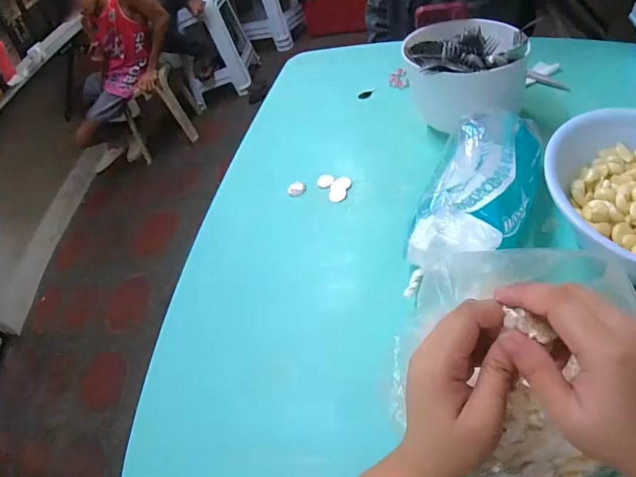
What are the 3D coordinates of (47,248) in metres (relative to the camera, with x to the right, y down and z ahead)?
(-1.603, -0.025, 2.206)

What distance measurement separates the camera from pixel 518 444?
10.25 inches

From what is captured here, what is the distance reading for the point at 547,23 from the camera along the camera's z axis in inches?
71.07

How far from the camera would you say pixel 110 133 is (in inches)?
90.59

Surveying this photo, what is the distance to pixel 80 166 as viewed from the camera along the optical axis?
2.450 meters

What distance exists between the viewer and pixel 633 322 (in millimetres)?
185

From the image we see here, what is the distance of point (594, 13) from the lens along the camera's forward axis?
4.132 feet

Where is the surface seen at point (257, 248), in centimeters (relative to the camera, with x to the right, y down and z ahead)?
(-7.9, 1.2, 56.6)

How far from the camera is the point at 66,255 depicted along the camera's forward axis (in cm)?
207.0

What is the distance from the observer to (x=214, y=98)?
8.456 ft

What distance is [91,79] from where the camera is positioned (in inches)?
86.13
